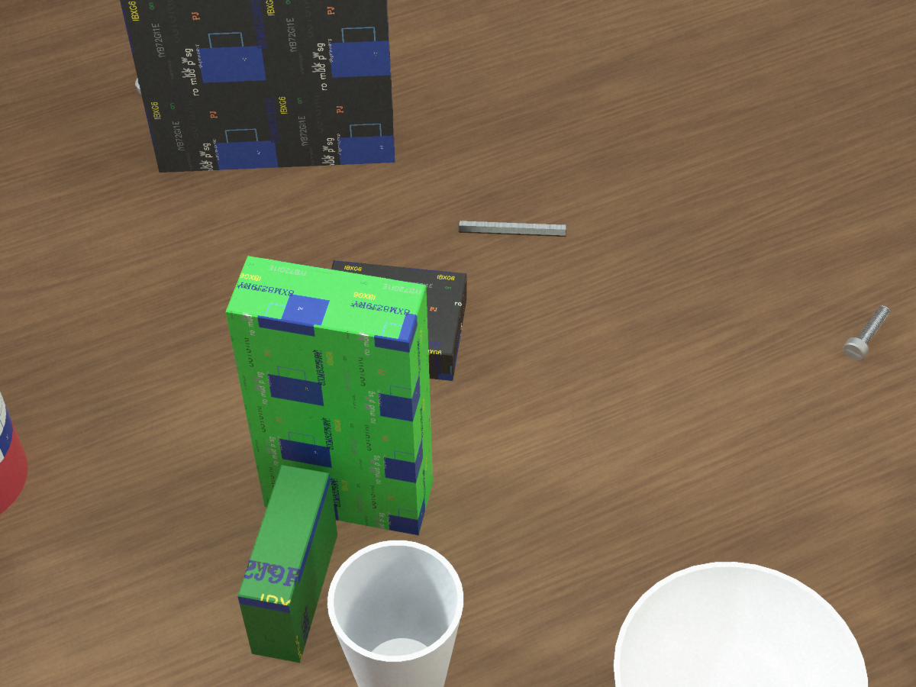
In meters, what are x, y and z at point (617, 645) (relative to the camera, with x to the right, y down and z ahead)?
(0.086, 0.163, 0.821)

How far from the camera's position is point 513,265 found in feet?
3.408

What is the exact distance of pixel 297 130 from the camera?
1.067m

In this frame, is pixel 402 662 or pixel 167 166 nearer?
pixel 402 662

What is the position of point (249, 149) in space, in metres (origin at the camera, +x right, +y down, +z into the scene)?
(-0.148, -0.137, 1.080)

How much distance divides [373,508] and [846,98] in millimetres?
502

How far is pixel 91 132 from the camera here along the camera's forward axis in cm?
111.9

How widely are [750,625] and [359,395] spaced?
0.260 metres

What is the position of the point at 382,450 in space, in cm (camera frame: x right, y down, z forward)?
(-4.2, 5.9, 84.3)

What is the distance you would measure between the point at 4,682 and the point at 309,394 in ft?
0.790

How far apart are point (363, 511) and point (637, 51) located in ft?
1.521

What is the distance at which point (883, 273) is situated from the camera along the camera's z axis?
1032mm

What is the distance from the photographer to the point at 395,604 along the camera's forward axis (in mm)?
840

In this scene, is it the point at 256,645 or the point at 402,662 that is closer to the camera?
the point at 402,662

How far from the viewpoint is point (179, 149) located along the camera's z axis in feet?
3.531

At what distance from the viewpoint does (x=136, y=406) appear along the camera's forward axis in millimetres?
968

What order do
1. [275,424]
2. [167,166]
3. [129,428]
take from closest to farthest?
[275,424] < [129,428] < [167,166]

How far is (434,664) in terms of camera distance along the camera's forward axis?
785 mm

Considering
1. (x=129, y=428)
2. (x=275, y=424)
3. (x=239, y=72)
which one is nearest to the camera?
(x=275, y=424)

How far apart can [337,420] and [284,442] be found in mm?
45

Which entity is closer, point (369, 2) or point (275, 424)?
point (275, 424)

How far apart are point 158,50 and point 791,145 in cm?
45.5

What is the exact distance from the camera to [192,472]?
0.937 metres
